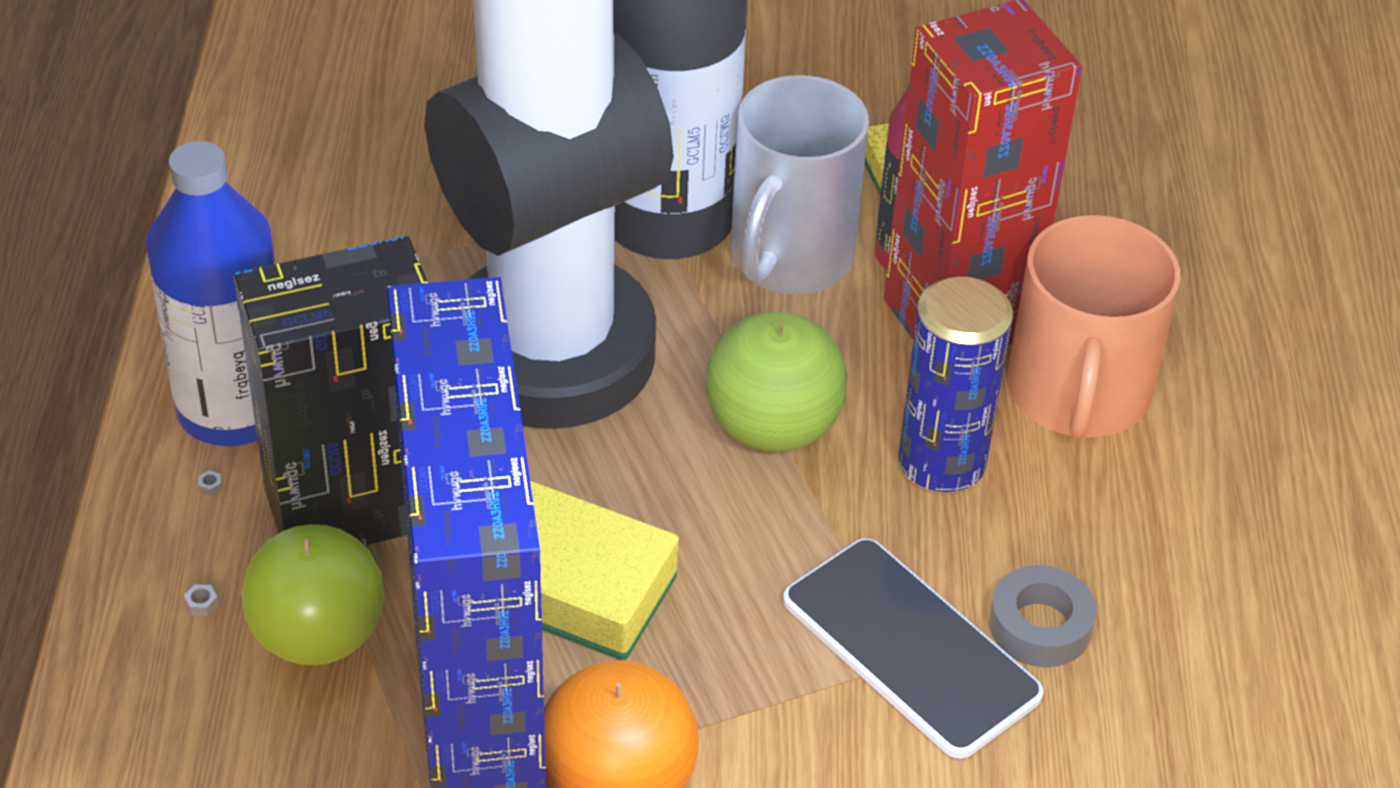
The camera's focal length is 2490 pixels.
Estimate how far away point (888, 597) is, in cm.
140.6
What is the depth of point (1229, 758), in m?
1.349
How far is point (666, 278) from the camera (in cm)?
159.1
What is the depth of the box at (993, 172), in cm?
147.6
